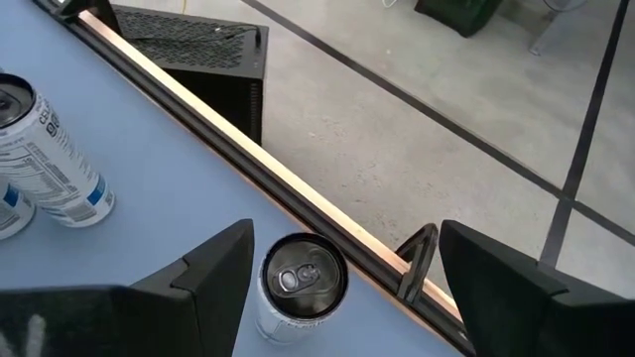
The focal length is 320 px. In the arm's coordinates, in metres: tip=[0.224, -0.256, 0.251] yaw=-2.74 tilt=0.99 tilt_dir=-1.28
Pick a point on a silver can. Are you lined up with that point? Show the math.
Silver can: pixel (303, 276)
Spot straight below the gripper: (311, 306)
Error right in the picture ≈ -0.006 m
Error up in the picture ≈ 0.017 m
Picture right, in the arm's axes = (cos(yaw), sin(yaw)) = (cos(-2.74), sin(-2.74)) = (-0.920, -0.391)
Picture up, in the arm's axes = (-sin(yaw), cos(yaw)) = (0.391, -0.920)
Move = error right * picture right + error up * picture up = -0.006 * (-0.920, -0.391) + 0.017 * (0.391, -0.920) = (0.012, -0.013) m
Goal = tip + move = (0.224, -0.256) + (0.012, -0.013) = (0.236, -0.269) m
Length of the move = sqrt(0.012^2 + (-0.013)^2) = 0.018 m
Lined up (within 0.02 m)? 0.018 < 0.02, so yes
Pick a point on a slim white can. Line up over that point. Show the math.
Slim white can: pixel (16, 204)
Spot straight below the gripper: (311, 306)
Error right in the picture ≈ -0.271 m
Error up in the picture ≈ 0.107 m
Picture right, in the arm's axes = (cos(yaw), sin(yaw)) = (cos(-2.74), sin(-2.74)) = (-0.920, -0.391)
Picture up, in the arm's axes = (-sin(yaw), cos(yaw)) = (0.391, -0.920)
Move = error right * picture right + error up * picture up = -0.271 * (-0.920, -0.391) + 0.107 * (0.391, -0.920) = (0.291, 0.008) m
Goal = tip + move = (0.224, -0.256) + (0.291, 0.008) = (0.515, -0.248) m
Length of the move = sqrt(0.291^2 + 0.008^2) = 0.291 m
Lined up before the move (within 0.02 m)? 0.291 >= 0.02, so no
